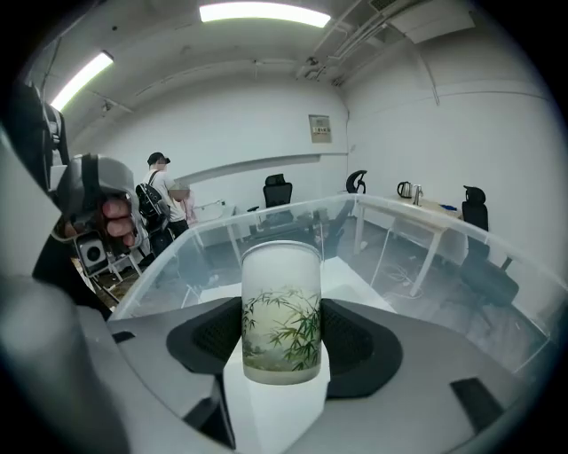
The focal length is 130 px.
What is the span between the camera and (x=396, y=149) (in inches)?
60.01

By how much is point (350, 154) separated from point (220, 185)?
8.805 ft

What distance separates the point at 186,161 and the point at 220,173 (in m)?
0.591

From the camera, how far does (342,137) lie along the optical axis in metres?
2.323

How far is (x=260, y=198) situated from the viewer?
7.780 feet

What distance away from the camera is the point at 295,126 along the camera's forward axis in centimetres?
202.7

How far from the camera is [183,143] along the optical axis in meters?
1.625

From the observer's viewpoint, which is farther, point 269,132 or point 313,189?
point 313,189

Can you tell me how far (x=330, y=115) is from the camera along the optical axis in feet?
6.822

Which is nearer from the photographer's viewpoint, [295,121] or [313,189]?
[295,121]

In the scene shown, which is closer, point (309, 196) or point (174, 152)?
point (174, 152)

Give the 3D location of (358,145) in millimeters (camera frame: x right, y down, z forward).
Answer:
(1546, -1740, 2210)

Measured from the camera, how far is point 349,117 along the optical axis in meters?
2.116

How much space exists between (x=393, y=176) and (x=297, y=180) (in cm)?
169.0

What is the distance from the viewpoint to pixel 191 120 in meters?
1.522

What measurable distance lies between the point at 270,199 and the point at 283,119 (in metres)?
1.447

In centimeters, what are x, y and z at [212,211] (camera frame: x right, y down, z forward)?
(-84.2, -26.0, 154.8)
